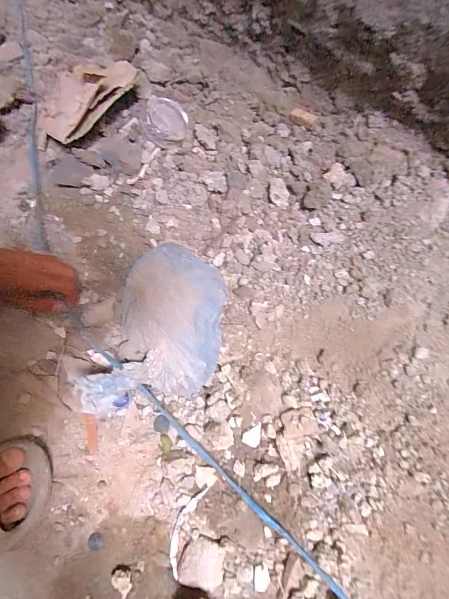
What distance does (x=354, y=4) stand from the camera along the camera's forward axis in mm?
462

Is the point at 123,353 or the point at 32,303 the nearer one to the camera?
the point at 32,303

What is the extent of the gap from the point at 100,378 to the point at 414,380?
46.8 centimetres

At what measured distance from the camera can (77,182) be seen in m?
0.599

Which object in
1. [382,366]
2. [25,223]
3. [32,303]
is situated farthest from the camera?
[25,223]

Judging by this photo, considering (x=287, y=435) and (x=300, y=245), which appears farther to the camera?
(x=300, y=245)

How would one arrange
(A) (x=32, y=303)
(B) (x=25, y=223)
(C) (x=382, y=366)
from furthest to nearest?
(B) (x=25, y=223) > (C) (x=382, y=366) > (A) (x=32, y=303)

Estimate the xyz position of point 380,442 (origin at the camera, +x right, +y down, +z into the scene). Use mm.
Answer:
(230, 210, 485)

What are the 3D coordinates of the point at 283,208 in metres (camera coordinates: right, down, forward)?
(0.103, -0.161, 0.582)

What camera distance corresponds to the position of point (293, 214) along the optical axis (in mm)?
569

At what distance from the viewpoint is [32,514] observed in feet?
1.530

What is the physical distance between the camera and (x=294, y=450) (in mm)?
469

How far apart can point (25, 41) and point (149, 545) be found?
1013mm

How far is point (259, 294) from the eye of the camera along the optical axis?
0.511 m

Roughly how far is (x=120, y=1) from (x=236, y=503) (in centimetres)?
100.5

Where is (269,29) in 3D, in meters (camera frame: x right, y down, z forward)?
(0.081, -0.481, 0.588)

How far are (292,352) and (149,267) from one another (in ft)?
0.839

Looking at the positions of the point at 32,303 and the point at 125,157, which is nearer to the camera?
the point at 32,303

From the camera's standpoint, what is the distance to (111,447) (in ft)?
1.635

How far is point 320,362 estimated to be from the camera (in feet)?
1.689

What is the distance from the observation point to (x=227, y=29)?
25.46 inches

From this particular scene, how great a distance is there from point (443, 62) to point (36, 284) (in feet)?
2.061

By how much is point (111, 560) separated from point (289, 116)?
0.814 m
